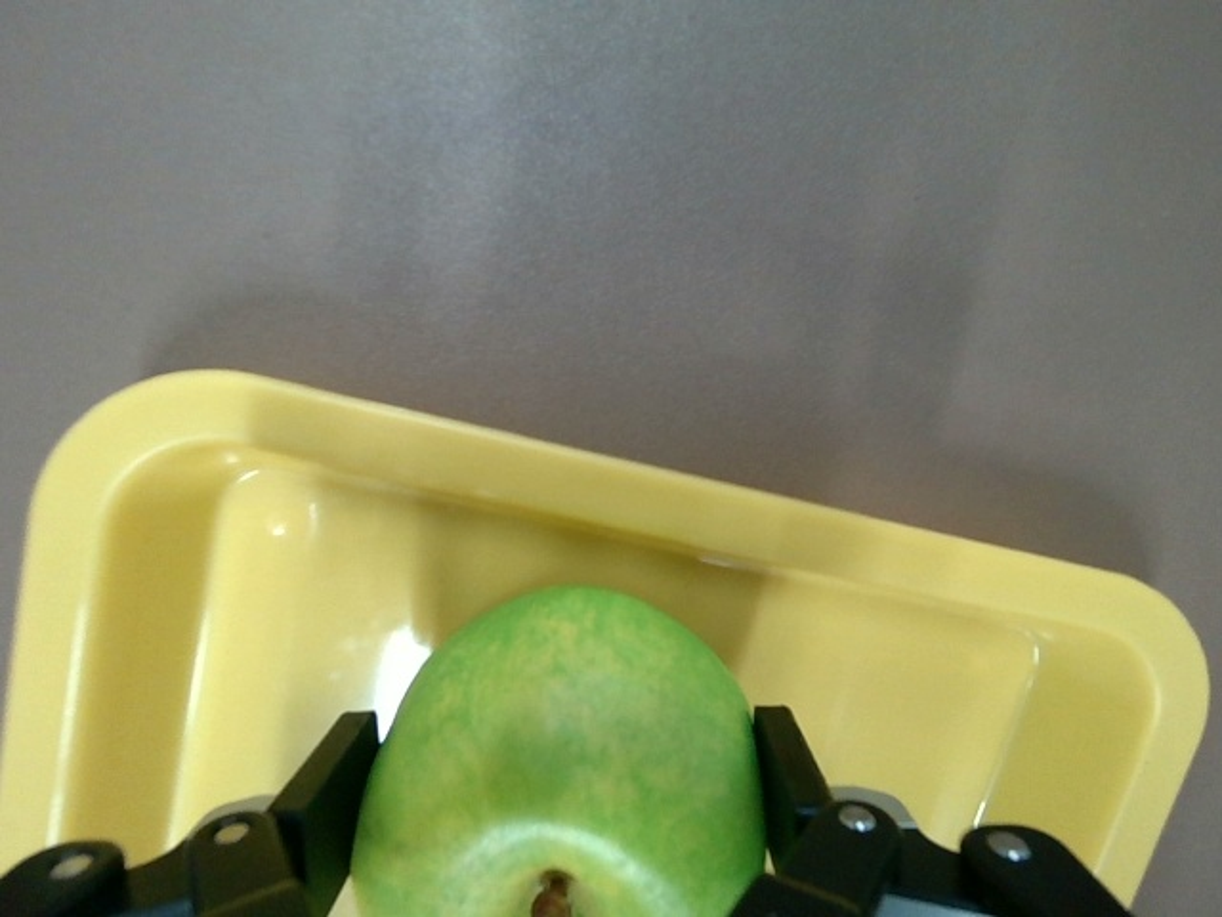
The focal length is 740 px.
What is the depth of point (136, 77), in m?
0.15
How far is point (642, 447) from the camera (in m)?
0.18
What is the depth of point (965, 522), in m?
0.19
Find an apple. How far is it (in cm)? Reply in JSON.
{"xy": [564, 767], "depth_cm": 11.9}
